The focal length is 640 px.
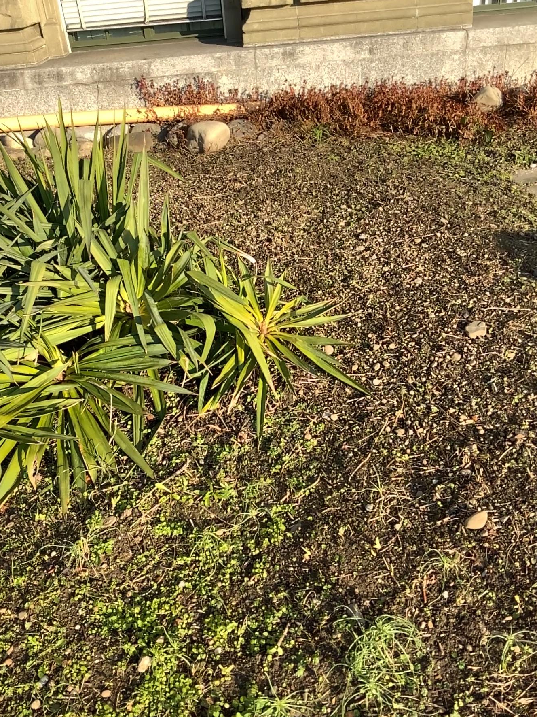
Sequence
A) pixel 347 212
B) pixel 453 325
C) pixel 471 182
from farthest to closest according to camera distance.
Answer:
1. pixel 471 182
2. pixel 347 212
3. pixel 453 325

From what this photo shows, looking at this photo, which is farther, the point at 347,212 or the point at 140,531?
the point at 347,212

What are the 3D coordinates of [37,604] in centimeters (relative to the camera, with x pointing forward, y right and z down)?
(160, -57, 61)

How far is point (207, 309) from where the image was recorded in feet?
7.84

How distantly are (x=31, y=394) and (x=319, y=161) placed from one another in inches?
119

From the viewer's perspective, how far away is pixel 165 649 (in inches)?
57.7

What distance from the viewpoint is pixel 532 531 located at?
158 cm

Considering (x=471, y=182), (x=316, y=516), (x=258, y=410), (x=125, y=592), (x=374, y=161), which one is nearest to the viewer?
(x=125, y=592)

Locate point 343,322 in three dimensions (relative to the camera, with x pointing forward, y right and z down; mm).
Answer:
(2546, 300, -144)

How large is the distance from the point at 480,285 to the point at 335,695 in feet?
6.16

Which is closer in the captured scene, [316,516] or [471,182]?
[316,516]

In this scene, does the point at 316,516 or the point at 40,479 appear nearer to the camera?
the point at 316,516

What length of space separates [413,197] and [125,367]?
2250 millimetres

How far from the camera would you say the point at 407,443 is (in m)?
1.92

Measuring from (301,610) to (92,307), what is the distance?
1216mm

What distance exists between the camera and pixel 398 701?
1.34 meters

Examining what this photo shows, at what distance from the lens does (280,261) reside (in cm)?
304

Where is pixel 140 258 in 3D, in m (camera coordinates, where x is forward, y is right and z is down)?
(2.22, -0.44, -0.35)

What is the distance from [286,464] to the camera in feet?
6.26

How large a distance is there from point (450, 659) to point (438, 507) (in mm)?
410

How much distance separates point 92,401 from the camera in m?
2.10

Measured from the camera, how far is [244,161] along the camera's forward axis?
4.53 m

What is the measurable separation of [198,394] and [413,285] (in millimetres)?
1149
